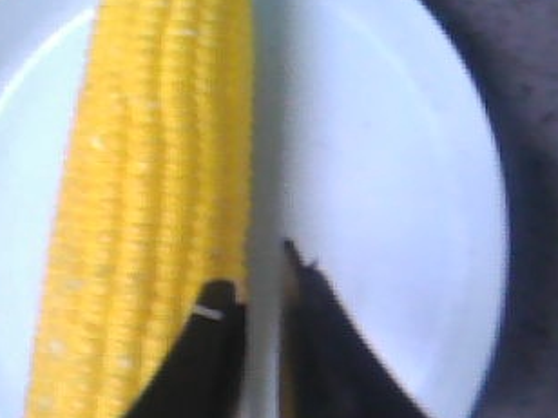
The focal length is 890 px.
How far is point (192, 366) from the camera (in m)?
0.09
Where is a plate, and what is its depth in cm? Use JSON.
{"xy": [377, 171], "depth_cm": 22.9}
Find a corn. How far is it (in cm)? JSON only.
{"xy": [153, 198], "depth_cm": 20.9}
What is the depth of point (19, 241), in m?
0.27
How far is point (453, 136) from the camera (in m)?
0.21
